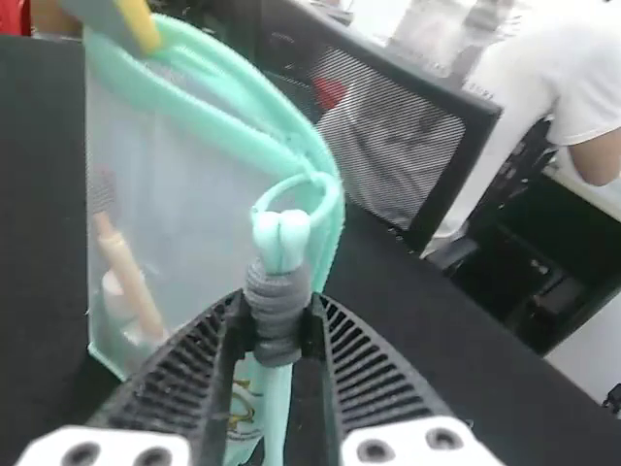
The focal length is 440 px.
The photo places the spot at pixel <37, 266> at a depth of 0.307 metres.
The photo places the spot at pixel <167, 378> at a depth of 0.087 metres.
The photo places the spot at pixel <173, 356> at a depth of 0.094 metres.
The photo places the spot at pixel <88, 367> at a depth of 0.266 metres.
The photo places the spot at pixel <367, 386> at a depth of 0.087 metres.
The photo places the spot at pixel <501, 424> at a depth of 0.349 metres.
